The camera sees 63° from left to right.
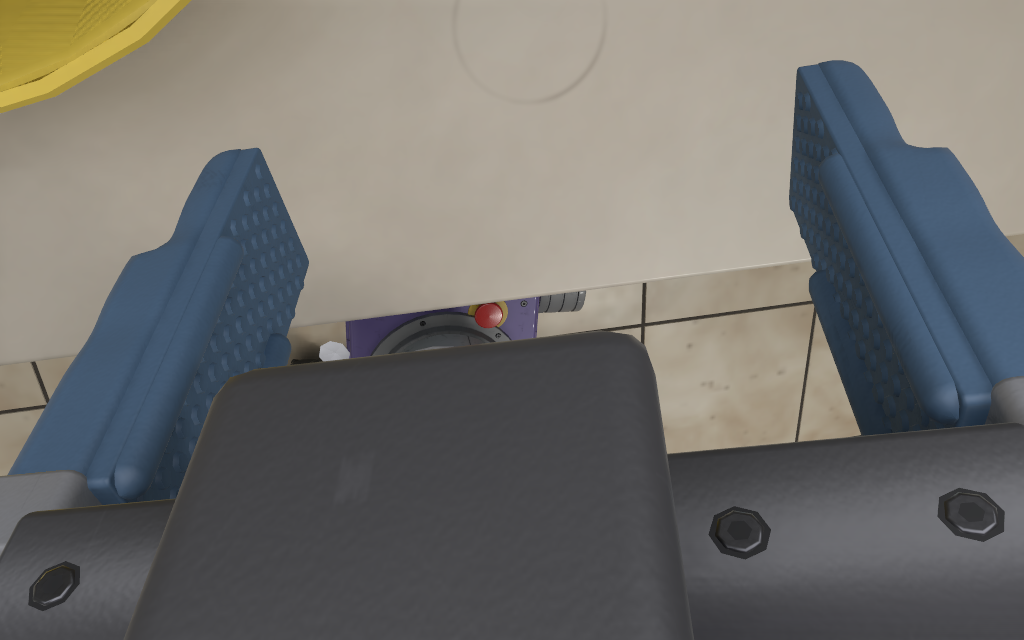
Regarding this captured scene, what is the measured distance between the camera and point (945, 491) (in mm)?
67

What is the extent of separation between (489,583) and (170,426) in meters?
0.077

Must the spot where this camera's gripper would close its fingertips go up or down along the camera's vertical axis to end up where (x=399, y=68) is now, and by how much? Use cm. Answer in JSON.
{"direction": "up", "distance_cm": 9.0}

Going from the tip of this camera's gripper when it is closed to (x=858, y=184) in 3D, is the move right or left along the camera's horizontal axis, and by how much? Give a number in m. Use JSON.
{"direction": "right", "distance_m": 0.044}

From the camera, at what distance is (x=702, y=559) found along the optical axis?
0.067 m

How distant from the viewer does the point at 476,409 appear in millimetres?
53

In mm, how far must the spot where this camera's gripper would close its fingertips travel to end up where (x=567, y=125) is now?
270

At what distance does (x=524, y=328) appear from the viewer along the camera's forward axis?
100.2cm

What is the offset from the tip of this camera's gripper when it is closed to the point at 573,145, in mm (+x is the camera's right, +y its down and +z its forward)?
(28, -61, 265)

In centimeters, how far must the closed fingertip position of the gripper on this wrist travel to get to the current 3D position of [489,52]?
25.6

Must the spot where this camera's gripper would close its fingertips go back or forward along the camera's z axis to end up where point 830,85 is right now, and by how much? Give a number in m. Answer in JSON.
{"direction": "back", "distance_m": 0.023}

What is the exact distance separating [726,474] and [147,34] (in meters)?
0.234

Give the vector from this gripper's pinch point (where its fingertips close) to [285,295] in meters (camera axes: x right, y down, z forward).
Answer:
(-0.045, 0.023, -0.001)

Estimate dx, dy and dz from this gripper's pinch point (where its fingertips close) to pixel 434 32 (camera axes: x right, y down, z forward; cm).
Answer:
(-3.9, -10.5, 22.8)

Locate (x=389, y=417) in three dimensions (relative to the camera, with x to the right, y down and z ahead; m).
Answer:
(-0.008, 0.006, 0.054)

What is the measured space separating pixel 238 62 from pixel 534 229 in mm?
164

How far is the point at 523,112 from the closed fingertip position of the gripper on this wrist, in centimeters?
26.3

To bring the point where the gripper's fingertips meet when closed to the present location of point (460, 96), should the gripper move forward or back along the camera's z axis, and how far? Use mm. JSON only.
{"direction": "forward", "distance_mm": 243}

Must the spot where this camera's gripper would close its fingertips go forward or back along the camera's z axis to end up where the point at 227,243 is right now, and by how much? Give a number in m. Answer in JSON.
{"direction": "back", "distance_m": 0.024}

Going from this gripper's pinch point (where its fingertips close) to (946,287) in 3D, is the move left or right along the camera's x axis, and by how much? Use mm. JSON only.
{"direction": "right", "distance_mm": 47}
